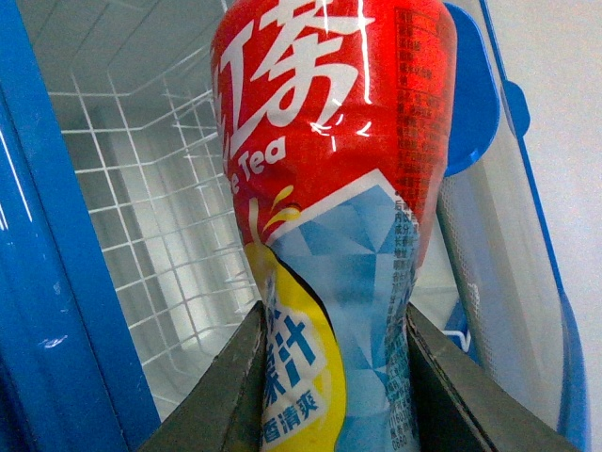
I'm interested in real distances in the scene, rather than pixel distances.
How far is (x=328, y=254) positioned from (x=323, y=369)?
0.84 inches

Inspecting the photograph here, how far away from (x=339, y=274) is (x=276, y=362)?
0.91 inches

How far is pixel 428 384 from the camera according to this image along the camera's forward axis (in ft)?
0.250

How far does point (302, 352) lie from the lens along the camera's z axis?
71 millimetres

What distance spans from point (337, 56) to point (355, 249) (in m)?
0.036

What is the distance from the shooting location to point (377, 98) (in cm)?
7.0

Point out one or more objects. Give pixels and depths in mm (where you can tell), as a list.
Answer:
- drink [328, 188]: 69 mm
- sliding glass lid [498, 235]
- white wire basket [140, 188]

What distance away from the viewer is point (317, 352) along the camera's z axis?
0.228 feet

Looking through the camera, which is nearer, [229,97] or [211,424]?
[211,424]

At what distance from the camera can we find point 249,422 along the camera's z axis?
0.073 m

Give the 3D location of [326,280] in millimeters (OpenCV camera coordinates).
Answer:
(5, 9, 69)

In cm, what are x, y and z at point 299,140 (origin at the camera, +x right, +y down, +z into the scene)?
(0.0, -1.7, 7.1)

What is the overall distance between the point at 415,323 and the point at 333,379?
26 millimetres

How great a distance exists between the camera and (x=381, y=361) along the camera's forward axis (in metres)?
0.069

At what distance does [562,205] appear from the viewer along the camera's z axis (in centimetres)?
50.6

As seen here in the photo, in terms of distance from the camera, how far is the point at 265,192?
0.076m

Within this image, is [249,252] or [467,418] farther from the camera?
[249,252]
